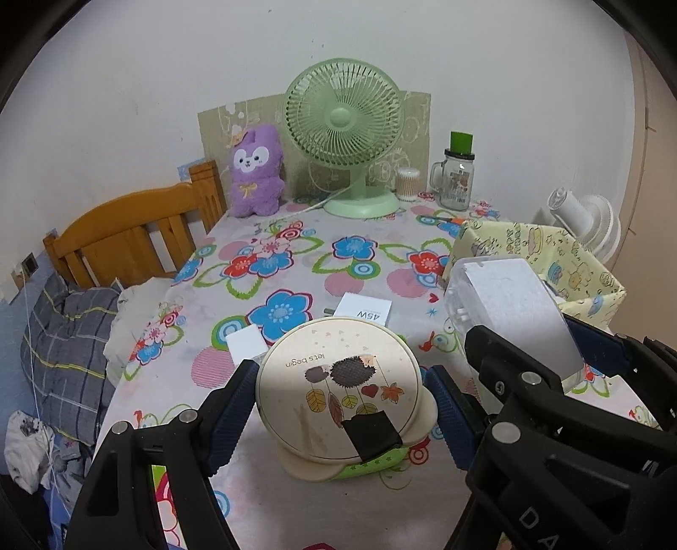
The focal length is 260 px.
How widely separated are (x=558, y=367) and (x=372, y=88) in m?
0.437

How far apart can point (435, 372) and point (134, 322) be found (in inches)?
21.22

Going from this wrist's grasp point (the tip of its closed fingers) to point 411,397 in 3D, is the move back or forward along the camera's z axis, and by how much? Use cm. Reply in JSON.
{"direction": "back", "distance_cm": 3.1}

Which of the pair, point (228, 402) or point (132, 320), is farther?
point (132, 320)

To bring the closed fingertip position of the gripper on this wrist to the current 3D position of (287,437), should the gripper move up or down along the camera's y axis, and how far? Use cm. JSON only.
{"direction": "down", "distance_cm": 2.1}

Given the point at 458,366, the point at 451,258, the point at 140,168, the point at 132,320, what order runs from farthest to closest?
the point at 140,168 > the point at 132,320 > the point at 451,258 > the point at 458,366

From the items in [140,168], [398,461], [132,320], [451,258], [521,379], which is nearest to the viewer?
[521,379]

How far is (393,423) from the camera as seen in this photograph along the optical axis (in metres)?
0.093

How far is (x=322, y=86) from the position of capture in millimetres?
325

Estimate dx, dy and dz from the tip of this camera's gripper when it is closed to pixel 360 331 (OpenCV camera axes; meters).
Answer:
(0.009, -0.017, -0.006)

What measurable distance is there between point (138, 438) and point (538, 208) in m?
1.050

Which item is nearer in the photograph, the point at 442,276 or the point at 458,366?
the point at 458,366

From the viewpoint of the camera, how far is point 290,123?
0.388 m

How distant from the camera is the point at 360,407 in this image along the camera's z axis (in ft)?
0.324

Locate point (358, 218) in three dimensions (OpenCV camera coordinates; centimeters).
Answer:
(3.5, -15.8, 51.7)

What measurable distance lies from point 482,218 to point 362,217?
28.1 centimetres

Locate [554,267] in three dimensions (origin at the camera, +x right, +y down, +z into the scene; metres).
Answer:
(0.323, -0.043, 0.294)

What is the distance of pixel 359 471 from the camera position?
0.165 meters

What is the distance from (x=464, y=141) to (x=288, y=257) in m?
0.445

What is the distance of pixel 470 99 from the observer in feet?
1.578

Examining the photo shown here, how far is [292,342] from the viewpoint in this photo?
0.122 m

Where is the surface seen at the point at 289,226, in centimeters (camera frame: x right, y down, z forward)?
(-10.5, -14.2, 51.1)

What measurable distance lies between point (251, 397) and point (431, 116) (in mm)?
711

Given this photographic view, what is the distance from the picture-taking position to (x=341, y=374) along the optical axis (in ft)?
0.360

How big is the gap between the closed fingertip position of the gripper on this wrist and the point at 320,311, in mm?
186

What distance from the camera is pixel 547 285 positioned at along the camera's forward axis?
0.315 metres

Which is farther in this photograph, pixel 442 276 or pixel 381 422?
pixel 442 276
